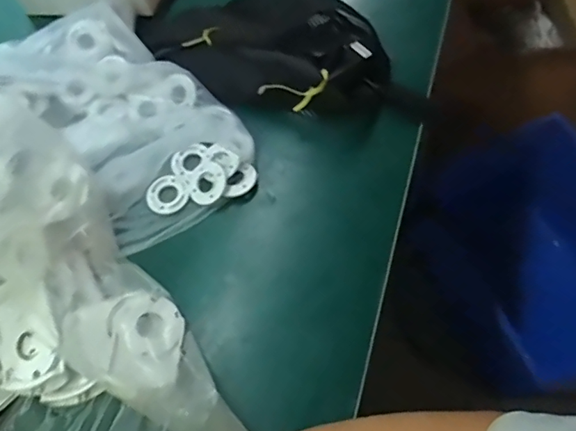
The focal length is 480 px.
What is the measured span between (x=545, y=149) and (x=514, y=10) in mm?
559

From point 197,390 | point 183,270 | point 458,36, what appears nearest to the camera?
point 197,390

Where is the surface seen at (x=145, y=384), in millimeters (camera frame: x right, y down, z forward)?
(-114, 135, 385)

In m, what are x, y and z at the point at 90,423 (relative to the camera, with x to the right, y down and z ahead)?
(-0.163, 0.171, 0.396)

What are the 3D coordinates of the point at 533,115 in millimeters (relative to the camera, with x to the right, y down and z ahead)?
(735, -299, 1441)

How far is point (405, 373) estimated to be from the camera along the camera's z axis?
52.7 cm

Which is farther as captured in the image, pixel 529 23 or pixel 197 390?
pixel 529 23

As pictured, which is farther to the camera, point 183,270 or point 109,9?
point 109,9

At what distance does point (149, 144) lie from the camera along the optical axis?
504mm

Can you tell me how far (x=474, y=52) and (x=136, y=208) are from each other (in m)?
1.150

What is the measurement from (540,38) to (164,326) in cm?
144.5

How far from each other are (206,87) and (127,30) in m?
0.117

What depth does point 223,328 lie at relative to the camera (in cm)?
43.3

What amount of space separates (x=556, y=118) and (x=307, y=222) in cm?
94.8

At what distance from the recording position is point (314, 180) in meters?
0.502

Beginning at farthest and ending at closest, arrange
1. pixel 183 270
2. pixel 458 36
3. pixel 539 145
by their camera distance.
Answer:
pixel 458 36, pixel 539 145, pixel 183 270

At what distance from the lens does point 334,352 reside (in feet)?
1.414

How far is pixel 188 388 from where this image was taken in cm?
38.6

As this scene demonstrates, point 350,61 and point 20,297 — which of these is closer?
point 20,297

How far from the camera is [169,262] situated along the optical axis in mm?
460

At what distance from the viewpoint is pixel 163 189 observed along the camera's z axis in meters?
0.504

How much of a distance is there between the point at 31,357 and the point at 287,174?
286mm

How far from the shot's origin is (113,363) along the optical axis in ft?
1.286
